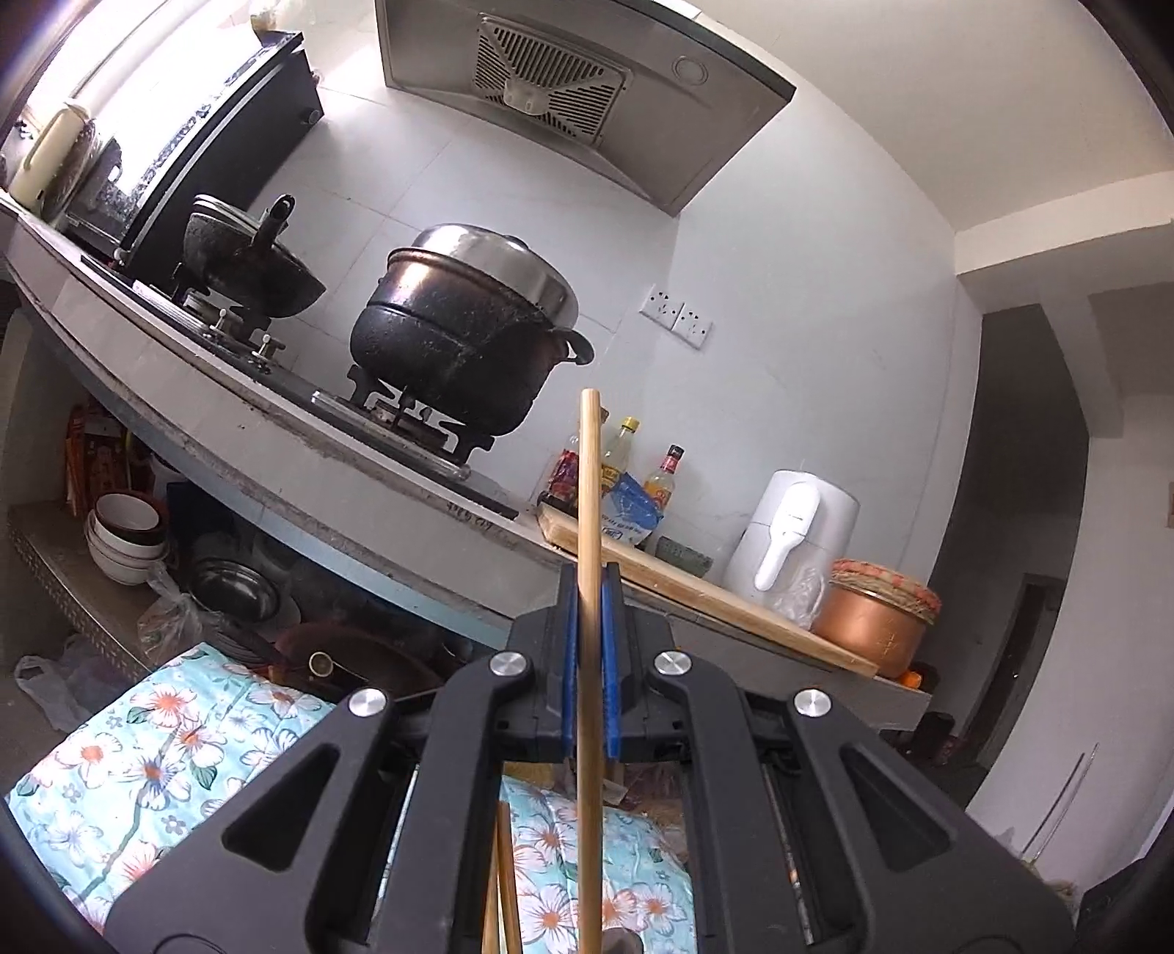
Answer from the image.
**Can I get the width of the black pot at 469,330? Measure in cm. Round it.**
It measures about 16 cm.

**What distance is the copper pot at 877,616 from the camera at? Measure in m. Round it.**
About 0.55 m.

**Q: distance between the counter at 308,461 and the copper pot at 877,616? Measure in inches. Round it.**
It comes to 29 in.

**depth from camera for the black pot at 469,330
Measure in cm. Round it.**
That's 47 cm.

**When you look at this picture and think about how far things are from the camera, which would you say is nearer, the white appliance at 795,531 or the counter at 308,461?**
The counter is in front.

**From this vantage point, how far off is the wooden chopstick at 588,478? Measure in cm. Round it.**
The depth is 14 cm.

